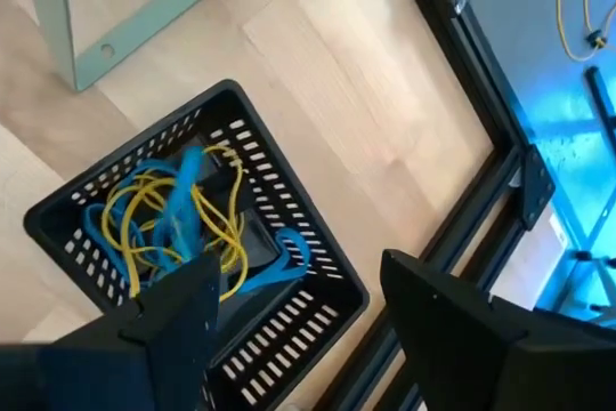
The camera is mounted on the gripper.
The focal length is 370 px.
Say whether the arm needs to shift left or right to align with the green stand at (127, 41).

Left.

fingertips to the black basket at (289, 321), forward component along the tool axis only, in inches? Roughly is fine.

About 4 in.

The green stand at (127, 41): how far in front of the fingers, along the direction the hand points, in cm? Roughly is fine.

About 13 cm.

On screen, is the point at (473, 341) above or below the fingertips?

Below.

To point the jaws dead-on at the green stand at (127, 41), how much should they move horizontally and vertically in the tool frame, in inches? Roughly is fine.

Left 4 in, then up 3 in.

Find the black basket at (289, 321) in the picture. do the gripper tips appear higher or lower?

Higher.

